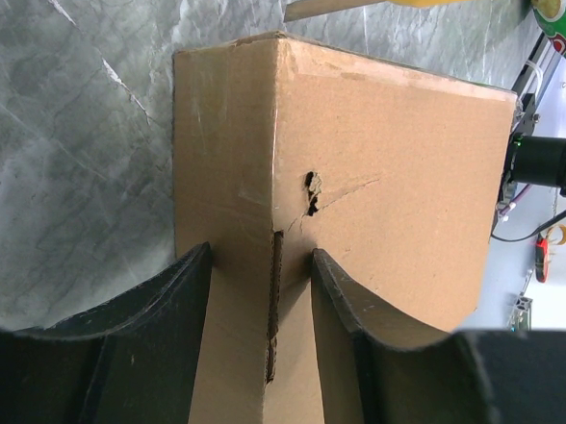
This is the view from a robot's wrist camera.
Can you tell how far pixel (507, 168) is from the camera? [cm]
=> 49.9
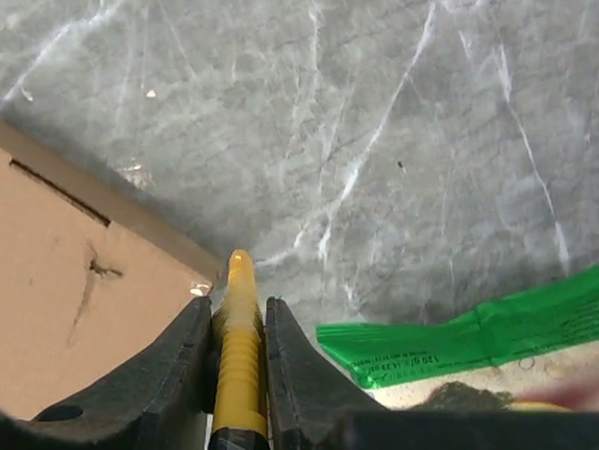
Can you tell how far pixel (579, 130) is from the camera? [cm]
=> 33.9
